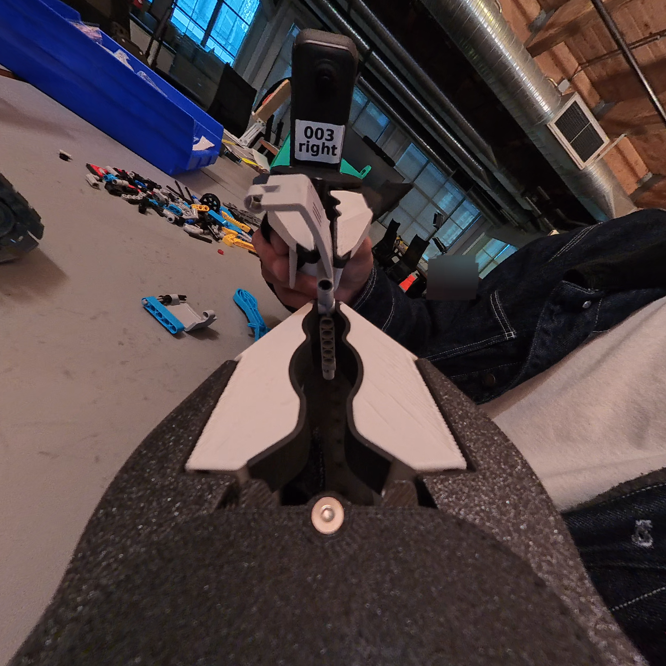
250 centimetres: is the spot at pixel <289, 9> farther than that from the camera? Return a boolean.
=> true
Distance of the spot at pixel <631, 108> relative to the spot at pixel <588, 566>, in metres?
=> about 4.890 metres
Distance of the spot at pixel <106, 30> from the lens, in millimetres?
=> about 1063 millimetres
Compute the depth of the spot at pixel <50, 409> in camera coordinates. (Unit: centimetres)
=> about 14.2 centimetres
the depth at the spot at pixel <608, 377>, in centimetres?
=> about 25.6 centimetres
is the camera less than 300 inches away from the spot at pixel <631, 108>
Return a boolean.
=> true
